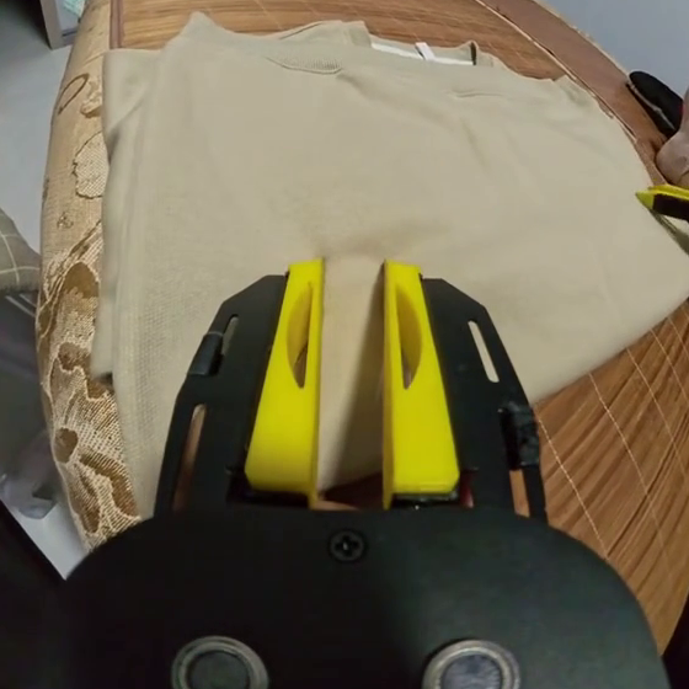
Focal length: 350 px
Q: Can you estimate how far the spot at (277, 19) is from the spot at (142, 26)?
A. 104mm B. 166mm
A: B
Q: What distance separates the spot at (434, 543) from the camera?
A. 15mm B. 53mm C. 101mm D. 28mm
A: B
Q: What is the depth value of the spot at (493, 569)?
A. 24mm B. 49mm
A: B
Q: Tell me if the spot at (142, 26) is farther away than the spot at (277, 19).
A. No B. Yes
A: A
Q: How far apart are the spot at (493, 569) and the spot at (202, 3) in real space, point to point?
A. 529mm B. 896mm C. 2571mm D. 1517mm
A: A
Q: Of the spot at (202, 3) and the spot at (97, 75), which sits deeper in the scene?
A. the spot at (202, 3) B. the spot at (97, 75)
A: A
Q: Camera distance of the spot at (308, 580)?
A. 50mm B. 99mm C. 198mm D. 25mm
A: A
